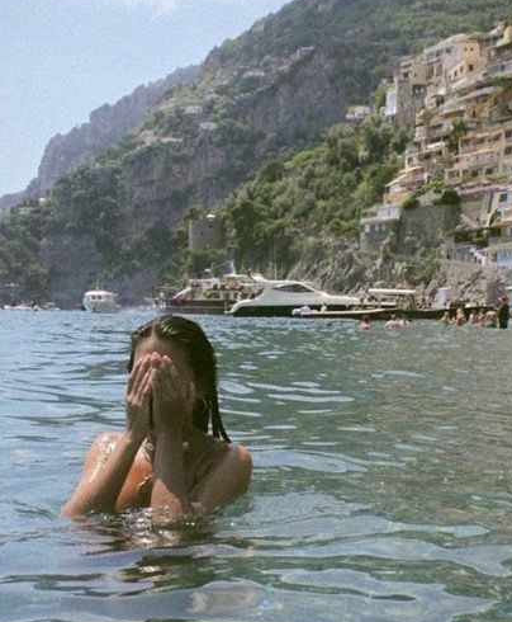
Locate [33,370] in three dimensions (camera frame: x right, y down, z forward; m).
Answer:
(-3.92, 1.04, 15.80)

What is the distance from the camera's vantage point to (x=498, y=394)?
39.8 feet

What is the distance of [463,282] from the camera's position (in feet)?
224

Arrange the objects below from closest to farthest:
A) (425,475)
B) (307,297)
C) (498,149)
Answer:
(425,475), (307,297), (498,149)

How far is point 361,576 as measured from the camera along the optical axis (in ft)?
12.0

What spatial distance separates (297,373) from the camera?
15117mm

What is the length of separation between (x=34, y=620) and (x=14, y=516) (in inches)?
74.2

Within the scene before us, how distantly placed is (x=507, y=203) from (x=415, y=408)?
63581 millimetres

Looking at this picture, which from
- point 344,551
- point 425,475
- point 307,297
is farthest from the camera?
point 307,297

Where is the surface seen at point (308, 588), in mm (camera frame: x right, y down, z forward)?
(204, 1074, 3486)

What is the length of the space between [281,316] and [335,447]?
59.7 metres

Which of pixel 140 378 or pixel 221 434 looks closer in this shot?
pixel 140 378

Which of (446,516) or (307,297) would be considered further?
(307,297)

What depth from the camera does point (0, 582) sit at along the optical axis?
139 inches

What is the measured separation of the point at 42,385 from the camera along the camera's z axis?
12.8 m

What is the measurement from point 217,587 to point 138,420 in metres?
0.95

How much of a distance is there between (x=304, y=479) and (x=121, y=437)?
6.44 feet

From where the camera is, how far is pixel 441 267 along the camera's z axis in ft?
243

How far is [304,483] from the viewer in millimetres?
5870

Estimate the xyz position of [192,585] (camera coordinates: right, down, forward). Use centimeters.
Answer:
(-24, 105, 342)

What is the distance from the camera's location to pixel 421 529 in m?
4.51

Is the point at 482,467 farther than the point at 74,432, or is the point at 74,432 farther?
the point at 74,432

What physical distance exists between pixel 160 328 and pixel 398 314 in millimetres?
49685
